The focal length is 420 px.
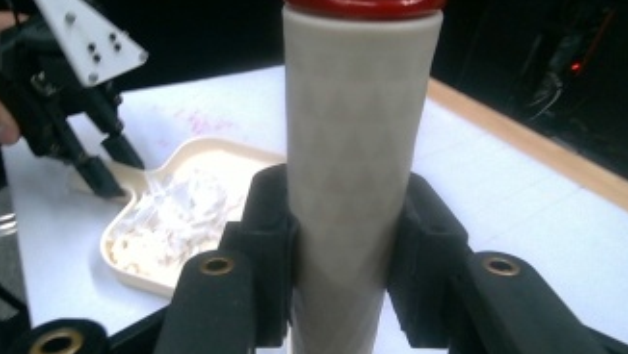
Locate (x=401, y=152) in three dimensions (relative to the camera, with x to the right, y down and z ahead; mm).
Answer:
(16, -4, 76)

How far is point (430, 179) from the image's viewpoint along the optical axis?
42.5cm

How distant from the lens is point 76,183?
0.35m

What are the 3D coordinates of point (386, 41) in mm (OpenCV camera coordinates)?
(11, -20, 63)

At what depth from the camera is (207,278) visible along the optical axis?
0.220 ft

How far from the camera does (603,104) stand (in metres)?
1.75

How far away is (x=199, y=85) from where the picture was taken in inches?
21.36

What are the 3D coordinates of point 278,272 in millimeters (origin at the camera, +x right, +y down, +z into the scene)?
(-7, 18, 77)

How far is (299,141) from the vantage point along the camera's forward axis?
7.5 cm

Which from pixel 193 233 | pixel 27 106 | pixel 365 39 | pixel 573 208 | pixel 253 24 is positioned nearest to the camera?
pixel 365 39

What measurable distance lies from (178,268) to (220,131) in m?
0.20

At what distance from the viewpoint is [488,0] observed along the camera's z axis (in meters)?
1.31

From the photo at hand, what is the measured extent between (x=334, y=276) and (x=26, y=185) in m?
0.37

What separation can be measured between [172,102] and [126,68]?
216mm

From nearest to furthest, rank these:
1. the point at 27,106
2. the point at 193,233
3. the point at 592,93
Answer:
the point at 27,106, the point at 193,233, the point at 592,93

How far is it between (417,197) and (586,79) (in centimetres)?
210.2

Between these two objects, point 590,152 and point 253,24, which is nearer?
point 253,24

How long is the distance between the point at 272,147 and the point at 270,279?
1.219 ft

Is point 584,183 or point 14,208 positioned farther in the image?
point 584,183

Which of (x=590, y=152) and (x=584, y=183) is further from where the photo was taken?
(x=590, y=152)

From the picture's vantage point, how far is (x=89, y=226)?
32.4 centimetres

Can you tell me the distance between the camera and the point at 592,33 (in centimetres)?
174.4
